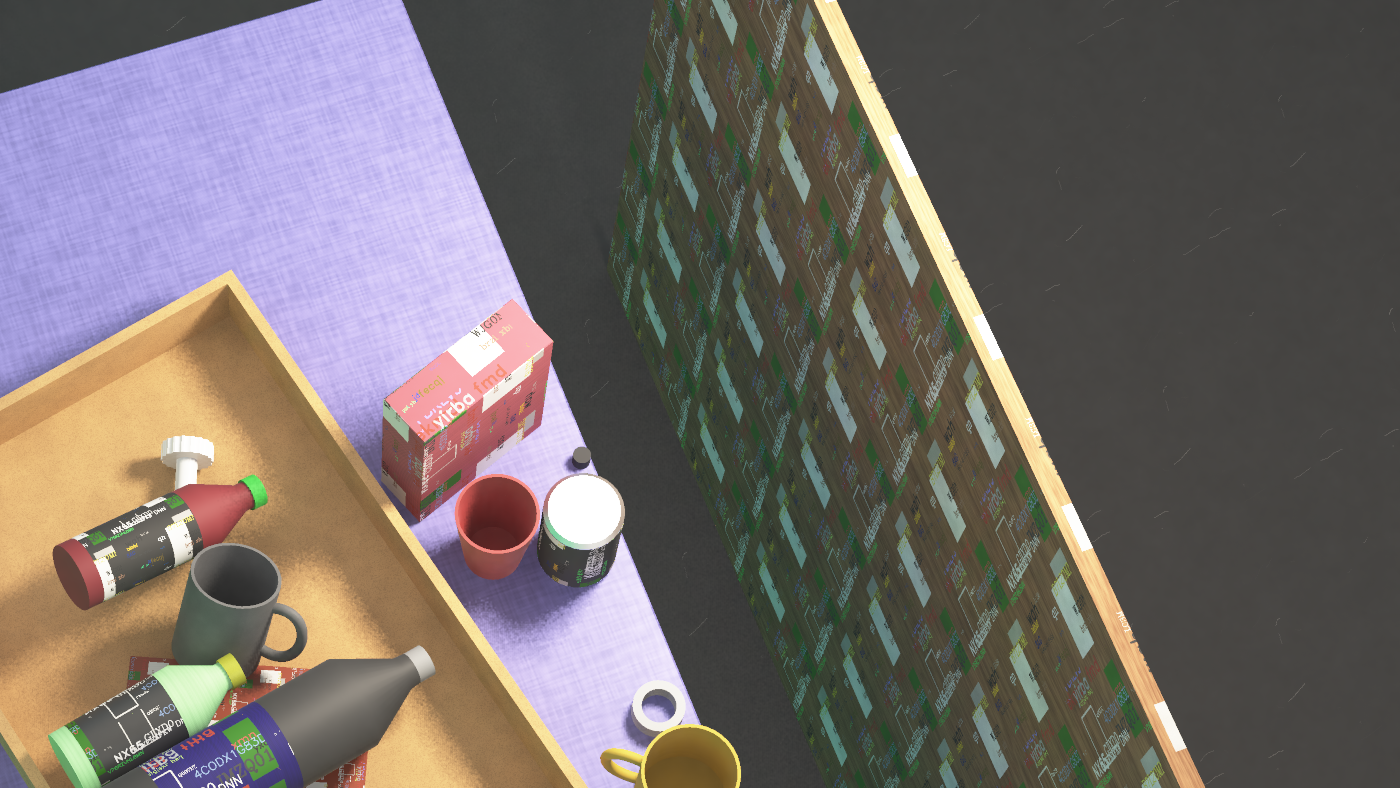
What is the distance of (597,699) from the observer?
2833 mm

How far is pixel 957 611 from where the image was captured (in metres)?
3.044

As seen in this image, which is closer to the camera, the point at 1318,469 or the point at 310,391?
the point at 310,391

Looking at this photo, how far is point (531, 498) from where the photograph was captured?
9.181 ft

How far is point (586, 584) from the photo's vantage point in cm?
286.5

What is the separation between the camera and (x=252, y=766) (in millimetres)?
2657

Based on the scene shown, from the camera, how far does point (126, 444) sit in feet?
9.448

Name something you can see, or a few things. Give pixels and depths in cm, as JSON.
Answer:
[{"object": "cup", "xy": [496, 524], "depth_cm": 288.0}, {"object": "mug", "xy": [680, 760], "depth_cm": 281.5}]

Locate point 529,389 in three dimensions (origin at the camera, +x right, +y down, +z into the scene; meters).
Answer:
(-0.155, -0.004, 2.814)

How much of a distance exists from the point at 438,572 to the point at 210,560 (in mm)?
203

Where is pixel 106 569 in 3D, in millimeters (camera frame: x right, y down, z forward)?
(-520, 154, 2713)

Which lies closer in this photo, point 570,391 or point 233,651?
point 233,651

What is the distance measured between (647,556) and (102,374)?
3.721 feet

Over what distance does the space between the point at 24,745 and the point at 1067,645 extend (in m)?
0.934

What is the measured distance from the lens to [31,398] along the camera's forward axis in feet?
9.260

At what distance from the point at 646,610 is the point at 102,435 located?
532 mm

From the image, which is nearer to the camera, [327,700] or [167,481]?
[327,700]

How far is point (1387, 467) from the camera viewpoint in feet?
13.215
